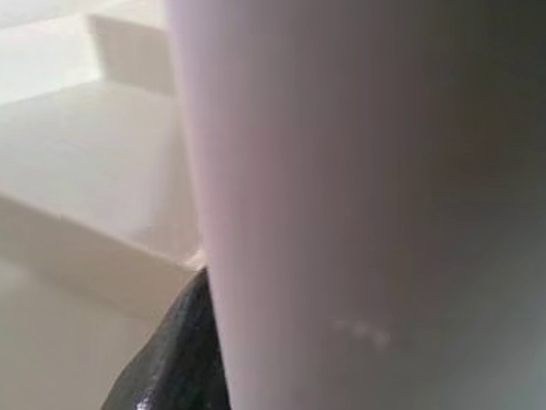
From the viewpoint of this photo, the spot at (449, 157) is four centimetres away.
The image puts the spot at (395, 147) at a depth of four centimetres.
From where the picture was taken, the spot at (275, 108) is about five centimetres away.
The distance between the lens and the spot at (494, 108) is four centimetres.
From the lens, the spot at (397, 80) is about four centimetres away.
Comparing the spot at (179, 351) and the spot at (341, 8), the smaller distance from the camera belongs to the spot at (341, 8).
